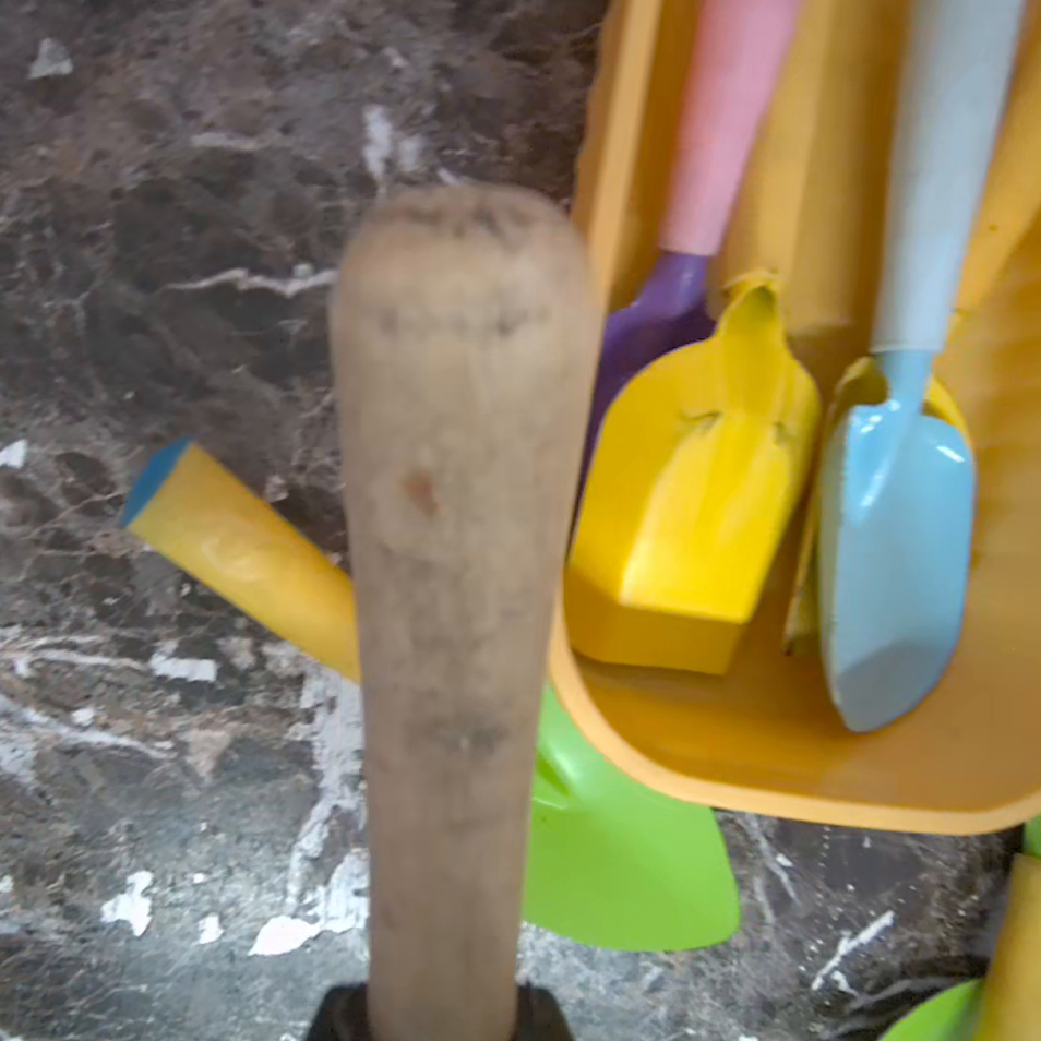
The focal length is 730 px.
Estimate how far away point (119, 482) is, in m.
0.201
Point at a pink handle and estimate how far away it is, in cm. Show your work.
Pixel: (737, 97)
Edges: (683, 93), (765, 110)
Size in the image = sqrt((765 - 683)**2 + (110 - 93)**2) = 84 px
True size ~ 2.0 cm
Depth = focal length * true size / size in the image = 730 * 2.0 / 84 = 17.4 cm
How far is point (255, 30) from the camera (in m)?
0.192
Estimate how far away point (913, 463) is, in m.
0.207
